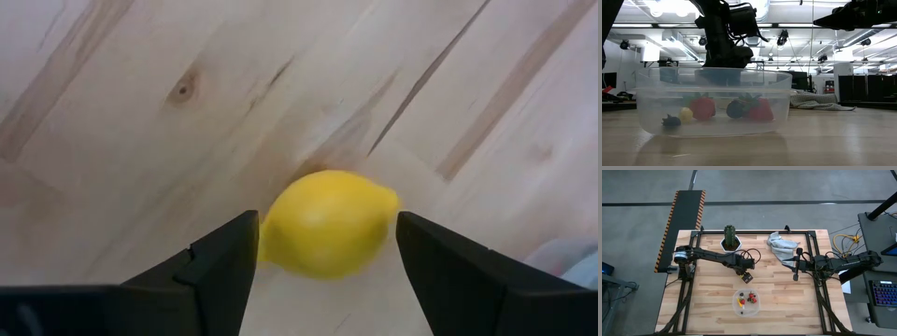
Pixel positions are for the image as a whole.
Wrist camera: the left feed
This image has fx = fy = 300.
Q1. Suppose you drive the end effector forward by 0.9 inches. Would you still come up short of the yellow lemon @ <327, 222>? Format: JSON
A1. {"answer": false}

